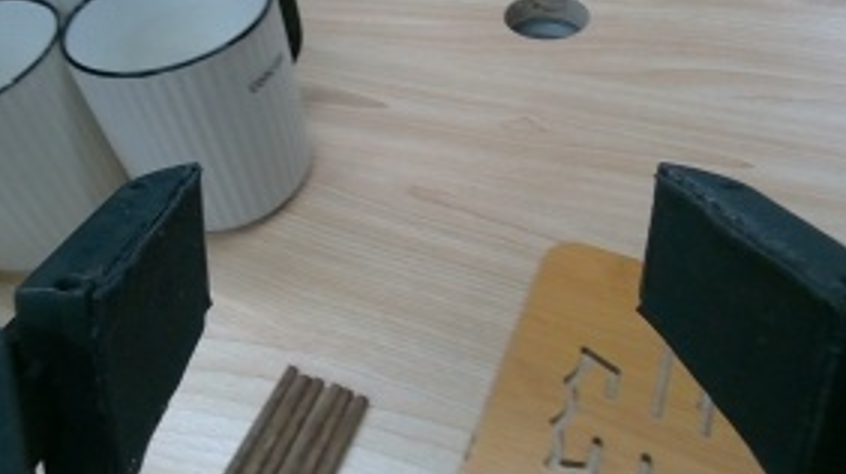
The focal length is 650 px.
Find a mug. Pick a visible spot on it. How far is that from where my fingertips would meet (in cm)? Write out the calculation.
Where the fingertips would meet: pixel (421, 199), depth ~ 11.2 cm
Mug: pixel (184, 34), depth ~ 30.2 cm
Ahead = object depth - fingertip depth = 30.2 - 11.2 = 19.0 cm
Right of the fingertips ~ -9.5 cm
Down from the fingertips ~ -6.6 cm
Total distance = sqrt(ahead**2 + right**2 + down**2) = sqrt(19.0**2 + (-9.5)**2 + (-6.6)**2) = 22.2 cm
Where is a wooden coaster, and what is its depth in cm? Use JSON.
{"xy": [607, 442], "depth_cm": 21.3}
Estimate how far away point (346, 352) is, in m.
0.250
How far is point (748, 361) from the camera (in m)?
0.075
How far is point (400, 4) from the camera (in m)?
0.418
